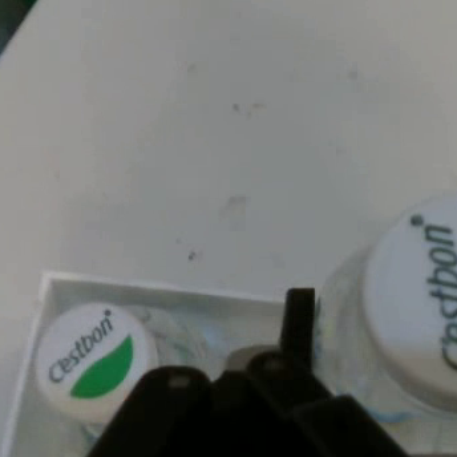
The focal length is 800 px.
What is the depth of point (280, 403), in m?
0.121
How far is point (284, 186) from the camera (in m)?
0.440
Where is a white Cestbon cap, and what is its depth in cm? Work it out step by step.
Location: (96, 348)
Edges: (52, 404), (130, 314)
Apparent size = √((130 − 52)² + (404 − 314)²) = 119 px
Real size ≈ 3.1 cm
Distance from the camera = focal length × real size / apparent size = 800 × 3.1 / 119 = 20.8 cm
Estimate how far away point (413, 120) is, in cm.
45.4
